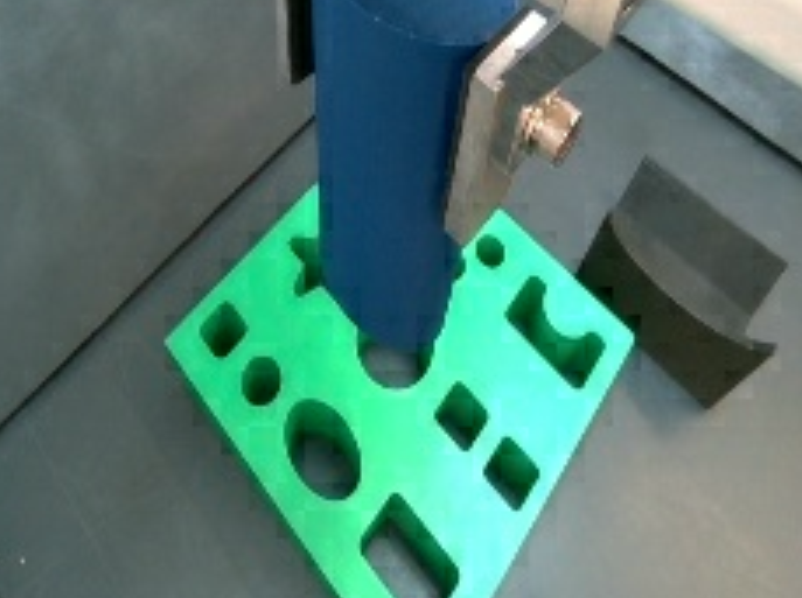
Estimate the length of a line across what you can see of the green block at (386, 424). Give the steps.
True span ≈ 22.8 cm
Edges: (289, 522), (551, 260)
Span in the image = √((551 − 289)² + (522 − 260)²) = 371 px
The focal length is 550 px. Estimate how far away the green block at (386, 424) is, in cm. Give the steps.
Depth = focal length × true span / span in the image = 550 × 22.8 / 371 = 33.8 cm
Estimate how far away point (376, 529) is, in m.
0.354
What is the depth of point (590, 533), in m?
0.368
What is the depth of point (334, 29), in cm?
13.6
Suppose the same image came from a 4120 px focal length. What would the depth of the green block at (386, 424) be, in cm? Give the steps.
Depth = focal length × true span / span in the image = 4120 × 22.8 / 371 = 253.2 cm
